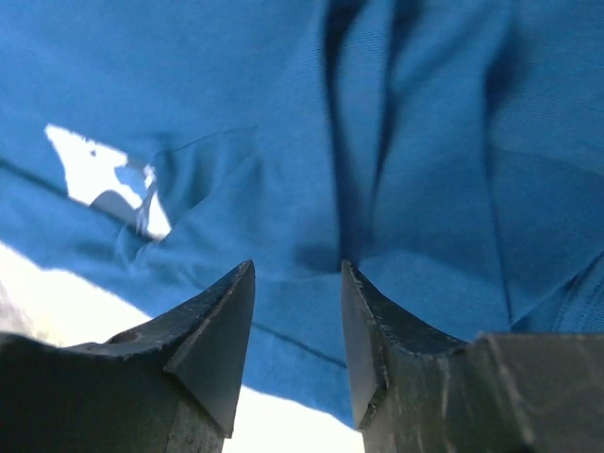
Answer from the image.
The spot at (574,322) to the spot at (293,337), how far?
A. 2.5 inches B. 5.1 inches
B.
How much deeper does the spot at (574,322) sit in the image than the spot at (535,61)?
A. 6.5 inches B. 1.4 inches C. 0.6 inches D. 3.0 inches
B.
Camera-to-spot at (577,203) range?
A. 4.8 inches B. 1.0 inches C. 0.5 inches D. 2.2 inches
A.
Which of the two, the spot at (293,337) or the spot at (222,121), is further from the camera?
A. the spot at (293,337) B. the spot at (222,121)
A.
